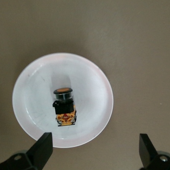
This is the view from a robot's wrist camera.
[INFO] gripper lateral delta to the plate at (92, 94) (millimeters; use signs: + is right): -16
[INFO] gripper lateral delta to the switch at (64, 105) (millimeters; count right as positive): -65
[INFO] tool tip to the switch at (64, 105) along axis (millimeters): 105
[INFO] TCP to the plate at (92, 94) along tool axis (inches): 5.3
